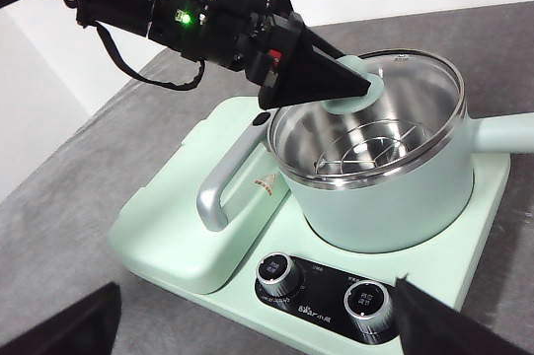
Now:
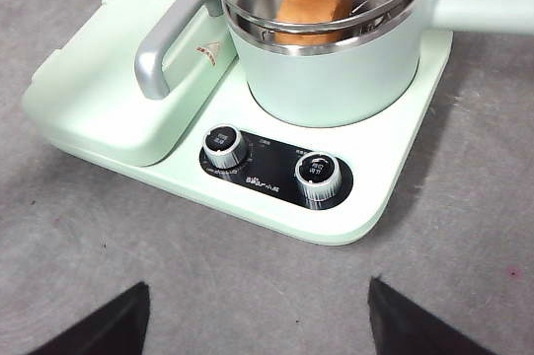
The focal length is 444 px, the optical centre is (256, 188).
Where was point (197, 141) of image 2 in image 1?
[254, 268]
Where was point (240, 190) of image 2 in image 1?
[292, 320]
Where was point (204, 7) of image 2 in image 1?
[261, 144]
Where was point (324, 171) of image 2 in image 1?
[373, 302]
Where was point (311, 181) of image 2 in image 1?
[361, 313]
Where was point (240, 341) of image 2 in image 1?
out of view
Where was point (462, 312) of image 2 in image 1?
out of view
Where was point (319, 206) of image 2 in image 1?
[373, 339]
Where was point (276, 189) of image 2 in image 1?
[328, 320]
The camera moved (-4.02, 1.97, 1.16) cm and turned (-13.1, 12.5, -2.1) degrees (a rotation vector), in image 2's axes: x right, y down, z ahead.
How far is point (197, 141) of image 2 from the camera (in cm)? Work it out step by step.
Match in image 1: (254, 268)
Lens distortion: small
With the camera's turn undone = (254, 268) rotated by (13.1, -12.5, 2.1) degrees = (155, 164)
Disparity in x = 155 - 197 = -42 px
Pixels from centre = 155 - 256 = -101 px
Depth = (focal length * move right - pixels from centre * move ahead) / disparity = (444 * (-4.02) - (-101) * 1.16) / (-42) = (-1784.88 - (-117.16)) / (-42) = -1667.72 / (-42) = 39.7 cm
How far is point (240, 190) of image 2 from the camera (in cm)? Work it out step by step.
Match in image 1: (292, 320)
Lens distortion: small
With the camera's turn undone = (292, 320) rotated by (13.1, -12.5, 2.1) degrees = (192, 214)
Disparity in x = 192 - 240 = -48 px
Pixels from centre = 192 - 256 = -64 px
Depth = (focal length * move right - pixels from centre * move ahead) / disparity = (444 * (-4.02) - (-64) * 1.16) / (-48) = (-1784.88 - (-74.24)) / (-48) = -1710.64 / (-48) = 35.6 cm
